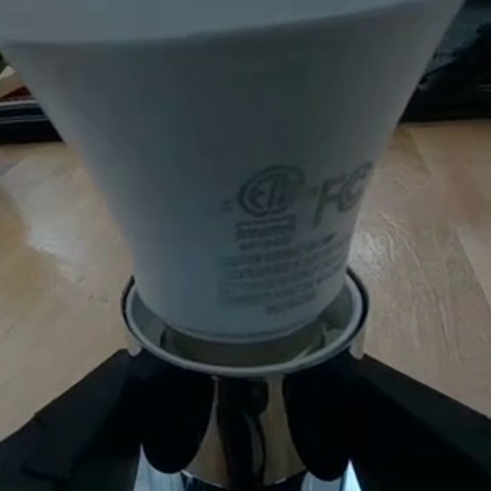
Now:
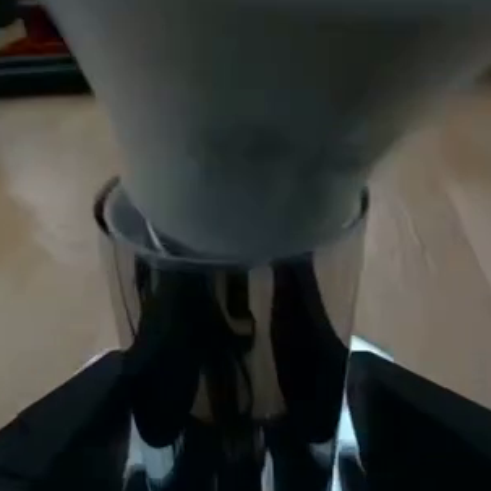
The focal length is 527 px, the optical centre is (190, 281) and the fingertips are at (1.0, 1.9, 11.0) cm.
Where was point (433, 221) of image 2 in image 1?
[445, 270]
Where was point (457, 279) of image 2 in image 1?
[471, 329]
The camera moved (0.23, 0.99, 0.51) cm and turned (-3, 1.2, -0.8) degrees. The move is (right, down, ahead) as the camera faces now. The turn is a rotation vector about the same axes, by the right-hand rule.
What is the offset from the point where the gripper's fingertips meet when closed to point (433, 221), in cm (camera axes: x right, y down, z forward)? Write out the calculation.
In image 1: (445, 270)
Lens distortion: small
With the camera's turn undone = (445, 270) rotated by (3, -1.2, 0.8) degrees = (432, 246)
Shift in y = 246 - 221 = 25 px
Pixels from centre = 246 - 281 = -35 px
Depth = (focal length × move down - pixels from centre × move ahead) / shift = (527 × 0.99 - (-35) × 0.51) / 25 = (521.73 - (-17.85)) / 25 = 539.58 / 25 = 21.6 cm
Right of the camera = (x - centre x) × depth / focal length = (433 - 190) × 21.6 / 527 = 10.0 cm
Down from the camera = (y - centre y) × depth / focal length = (221 - 281) × 21.6 / 527 = -2.5 cm
From the fingertips = (right, down, depth) - fingertips = (10.0, -2.5, 21.6) - (1.0, 1.9, 11.0) = (9.0, -4.4, 10.6) cm
Between the fingers? no
